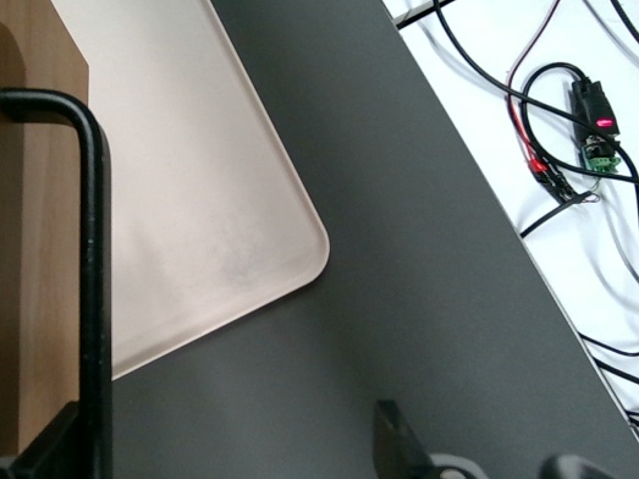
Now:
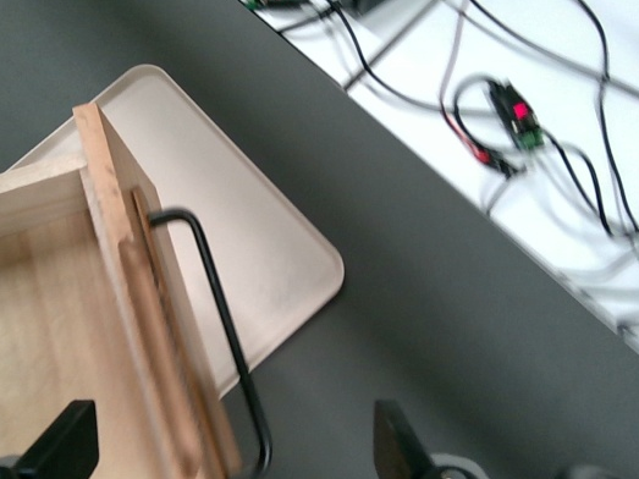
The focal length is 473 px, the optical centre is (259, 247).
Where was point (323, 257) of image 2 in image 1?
[306, 231]
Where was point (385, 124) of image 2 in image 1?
[434, 87]
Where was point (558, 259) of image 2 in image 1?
[584, 322]
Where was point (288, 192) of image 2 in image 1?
[286, 135]
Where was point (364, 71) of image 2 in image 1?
[431, 11]
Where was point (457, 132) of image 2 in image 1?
[518, 126]
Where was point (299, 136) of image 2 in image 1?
[322, 67]
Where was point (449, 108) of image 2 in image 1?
[517, 92]
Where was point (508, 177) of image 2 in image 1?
[560, 202]
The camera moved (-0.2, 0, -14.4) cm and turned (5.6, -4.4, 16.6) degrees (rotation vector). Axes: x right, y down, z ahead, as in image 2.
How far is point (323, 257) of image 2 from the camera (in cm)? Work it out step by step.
In image 1: (306, 231)
Lens distortion: small
Without the rotation = (306, 231) rotated by (-5.6, 4.4, -16.6) degrees = (343, 259)
Shift in x = 343 - 323 = 20 px
Pixels from centre = 343 - 259 = 84 px
Depth = (focal length * move right - pixels from centre * move ahead) / shift = (473 * (-0.2) - 84 * (-14.4)) / 20 = (-94.6 - (-1209.6)) / 20 = 1115 / 20 = 55.8 cm
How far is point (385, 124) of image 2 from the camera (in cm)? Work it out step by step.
In image 1: (434, 87)
Lens distortion: small
Without the rotation = (434, 87) rotated by (-5.6, 4.4, -16.6) degrees = (423, 85)
Shift in y = 85 - 124 = -39 px
Pixels from centre = 85 - 247 = -162 px
Depth = (focal length * move down - pixels from centre * move ahead) / shift = (473 * 0 - (-162) * (-14.4)) / (-39) = (0 - 2332.8) / (-39) = -2332.8 / (-39) = 59.8 cm
